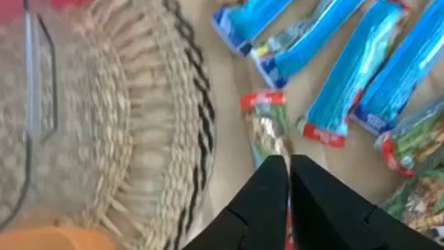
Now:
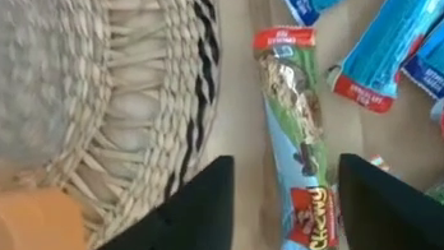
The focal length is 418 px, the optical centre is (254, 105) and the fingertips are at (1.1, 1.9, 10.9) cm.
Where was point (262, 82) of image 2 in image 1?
[248, 133]
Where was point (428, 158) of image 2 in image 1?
[378, 181]
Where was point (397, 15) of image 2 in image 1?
[342, 76]
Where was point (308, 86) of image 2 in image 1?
[283, 132]
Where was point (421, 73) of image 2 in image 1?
[365, 117]
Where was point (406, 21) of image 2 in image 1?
[348, 80]
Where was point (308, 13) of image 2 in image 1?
[278, 79]
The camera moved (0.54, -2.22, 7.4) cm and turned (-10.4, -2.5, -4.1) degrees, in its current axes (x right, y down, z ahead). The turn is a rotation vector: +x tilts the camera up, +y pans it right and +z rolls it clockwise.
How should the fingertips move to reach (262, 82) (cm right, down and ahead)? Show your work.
Match in image 1: (248, 133)
Lens distortion: small
With the camera's turn undone = (248, 133) rotated by (10.4, 2.5, 4.1) degrees = (267, 57)
Disparity in y = 57 - 82 = -25 px
Pixels from centre = 57 - 105 = -48 px
Depth = (focal length · move down - pixels from centre · move ahead) / disparity = (418 · (-2.22) - (-48) · 7.4) / (-25) = (-927.96 - (-355.2)) / (-25) = -572.76 / (-25) = 22.9 cm
Right of the camera = (x - centre x) · depth / focal length = (262 - 254) · 22.9 / 418 = 0.4 cm
Down from the camera = (y - centre y) · depth / focal length = (82 - 105) · 22.9 / 418 = -1.3 cm
Offset = (right, down, depth) - fingertips = (0.4, -1.3, 22.9) - (1.1, 1.9, 10.9) = (-0.7, -3.2, 12.0) cm
Is that point where the fingertips would close? no
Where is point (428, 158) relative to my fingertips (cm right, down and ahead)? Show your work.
Match in image 1: (378, 181)
Lens distortion: small
With the camera's turn undone = (378, 181) rotated by (10.4, 2.5, 4.1) degrees = (393, 114)
Disparity in y = 114 - 158 = -44 px
Pixels from centre = 114 - 105 = 9 px
Depth = (focal length · move down - pixels from centre · move ahead) / disparity = (418 · (-2.22) - 9 · 7.4) / (-44) = (-927.96 - 66.6) / (-44) = -994.56 / (-44) = 22.6 cm
Right of the camera = (x - centre x) · depth / focal length = (428 - 254) · 22.6 / 418 = 9.4 cm
Down from the camera = (y - centre y) · depth / focal length = (158 - 105) · 22.6 / 418 = 2.9 cm
Offset = (right, down, depth) - fingertips = (9.4, 2.9, 22.6) - (1.1, 1.9, 10.9) = (8.3, 1.0, 11.7) cm
Is that point where the fingertips would close? no
